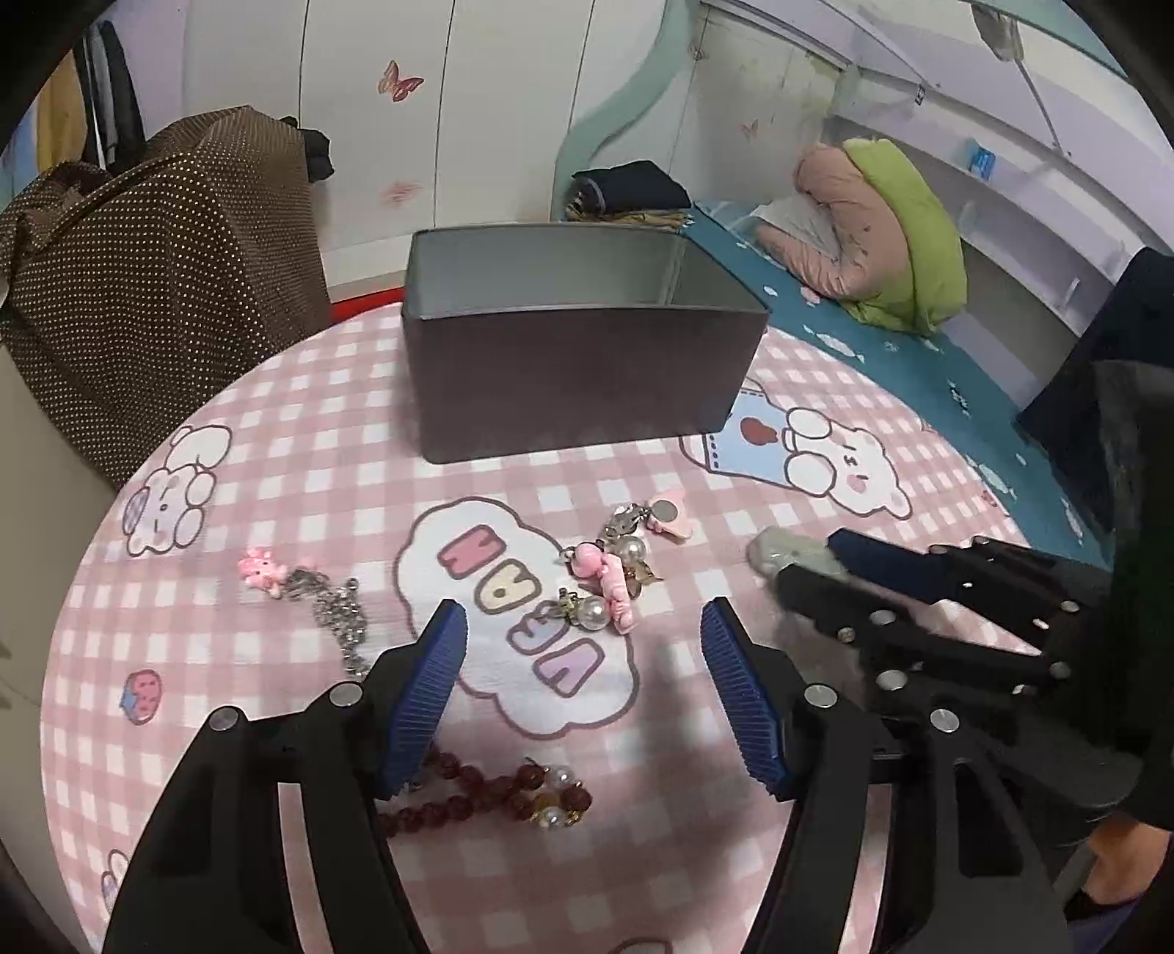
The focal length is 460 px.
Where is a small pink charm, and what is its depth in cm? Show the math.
Pixel: (666, 508)
Edge pixels: (661, 493), (673, 536)
Size in pixels = sqrt((673 - 661)^2 + (536 - 493)^2) = 45 px
Real size ≈ 1.8 cm
Depth = focal length * real size / size in pixels = 460 * 1.8 / 45 = 18.4 cm
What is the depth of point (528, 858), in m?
0.096
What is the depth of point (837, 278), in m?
1.078
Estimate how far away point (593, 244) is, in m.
0.213
